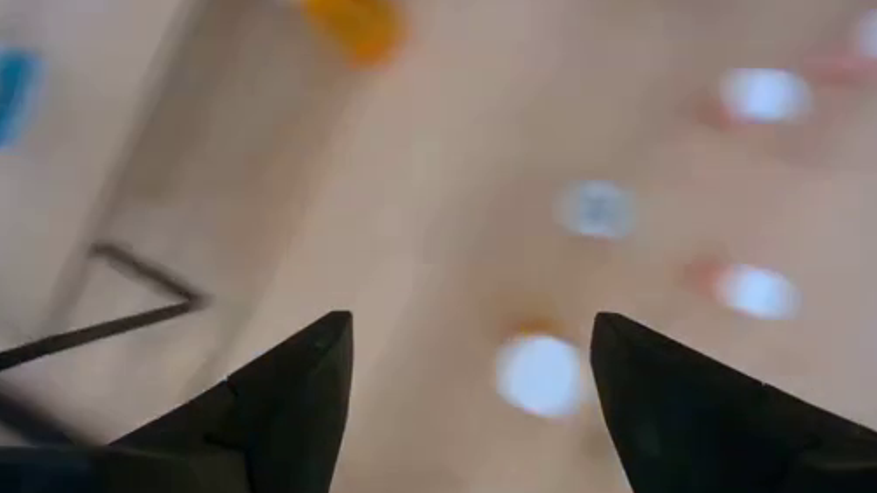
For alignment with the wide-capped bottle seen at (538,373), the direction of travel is right.
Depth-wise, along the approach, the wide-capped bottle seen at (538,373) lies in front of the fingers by 174 mm.
